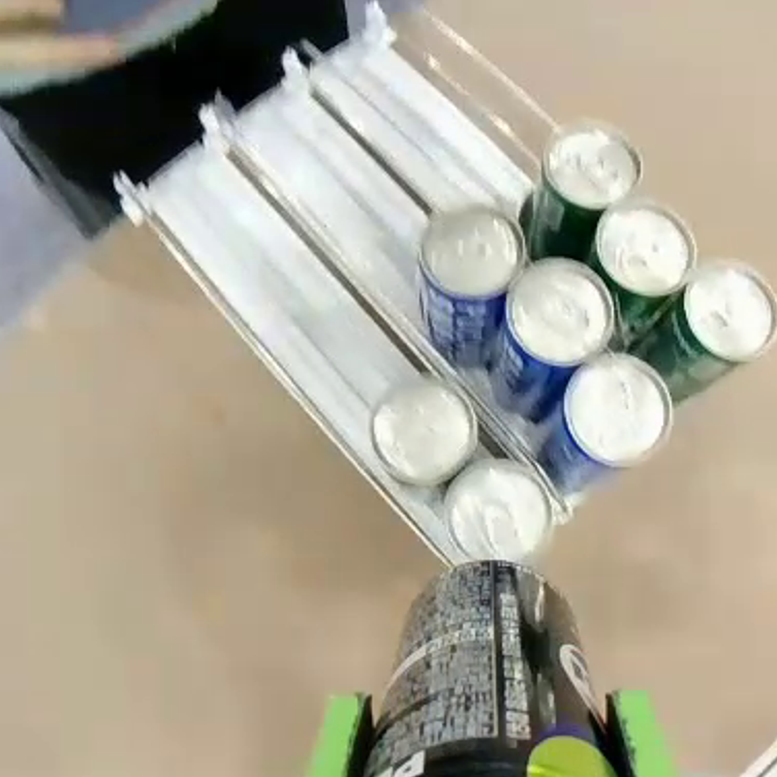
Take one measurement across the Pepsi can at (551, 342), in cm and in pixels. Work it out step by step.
Actual size ≈ 4.3 cm
Opposite edges: (506, 303), (577, 364)
Apparent size = √((577 - 506)² + (364 - 303)²) = 94 px
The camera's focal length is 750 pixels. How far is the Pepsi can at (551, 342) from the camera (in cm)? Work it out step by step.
Distance = focal length × actual size / apparent size = 750 × 4.3 / 94 = 34.3 cm
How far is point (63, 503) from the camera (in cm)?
45.6
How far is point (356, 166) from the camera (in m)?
0.48
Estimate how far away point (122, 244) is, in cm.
47.4
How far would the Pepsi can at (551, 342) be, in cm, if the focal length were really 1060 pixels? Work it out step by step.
Distance = focal length × actual size / apparent size = 1060 × 4.3 / 94 = 48.5 cm
